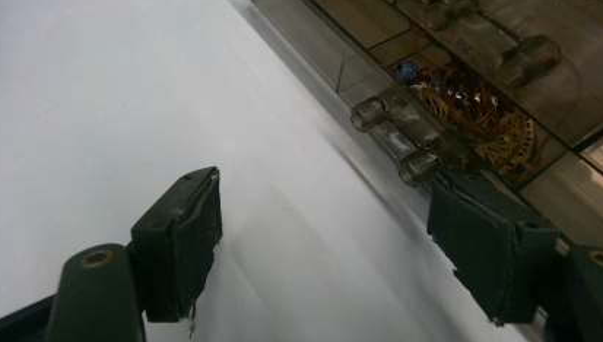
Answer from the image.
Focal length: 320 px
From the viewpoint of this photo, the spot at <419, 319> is 3.9in away.
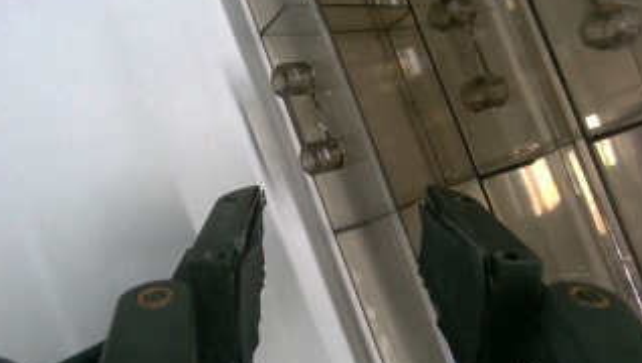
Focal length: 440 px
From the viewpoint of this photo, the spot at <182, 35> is 5.4in away.
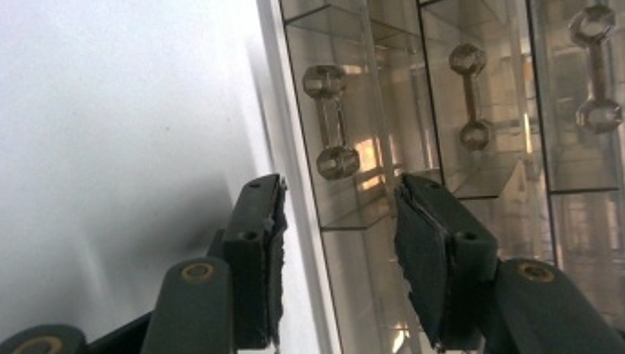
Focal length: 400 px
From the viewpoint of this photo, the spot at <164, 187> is 3.7in away.
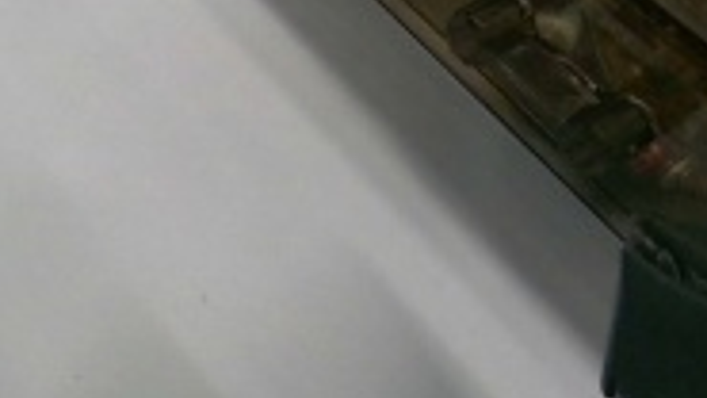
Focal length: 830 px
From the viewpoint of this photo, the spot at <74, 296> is 4.9in away.
